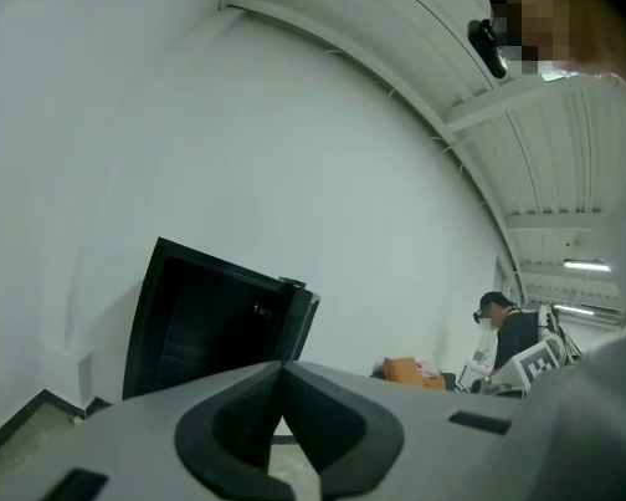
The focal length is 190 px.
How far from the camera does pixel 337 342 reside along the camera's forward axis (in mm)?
942

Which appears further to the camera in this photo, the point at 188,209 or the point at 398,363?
the point at 398,363

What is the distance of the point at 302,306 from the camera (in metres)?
0.451

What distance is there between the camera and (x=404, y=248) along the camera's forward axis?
1.205 metres

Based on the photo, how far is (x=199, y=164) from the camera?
68.7cm

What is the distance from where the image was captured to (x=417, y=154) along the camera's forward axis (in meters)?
1.361

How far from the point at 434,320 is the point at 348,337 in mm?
911

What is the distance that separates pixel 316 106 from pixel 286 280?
1.038m

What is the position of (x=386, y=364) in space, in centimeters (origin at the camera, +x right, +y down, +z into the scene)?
(51.0, 73.1, 107.8)

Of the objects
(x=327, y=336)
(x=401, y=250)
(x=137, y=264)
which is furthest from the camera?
(x=401, y=250)

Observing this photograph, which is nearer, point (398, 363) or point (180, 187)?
point (180, 187)

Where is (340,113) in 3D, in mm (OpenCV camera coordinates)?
(192, -836, 1046)

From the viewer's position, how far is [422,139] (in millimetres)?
1430

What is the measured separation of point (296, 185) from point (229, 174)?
12.29 inches

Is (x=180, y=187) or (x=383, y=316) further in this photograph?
(x=383, y=316)

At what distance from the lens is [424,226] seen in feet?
4.346

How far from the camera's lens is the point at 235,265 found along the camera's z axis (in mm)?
425

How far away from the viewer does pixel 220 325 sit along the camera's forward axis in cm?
64.3

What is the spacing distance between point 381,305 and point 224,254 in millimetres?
933

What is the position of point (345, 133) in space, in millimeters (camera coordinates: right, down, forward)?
(208, -690, 1045)

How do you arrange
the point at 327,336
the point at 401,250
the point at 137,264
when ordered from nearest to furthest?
the point at 137,264 < the point at 327,336 < the point at 401,250

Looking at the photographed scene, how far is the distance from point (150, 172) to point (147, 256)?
1.184 feet

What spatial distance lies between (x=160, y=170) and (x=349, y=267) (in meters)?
1.004
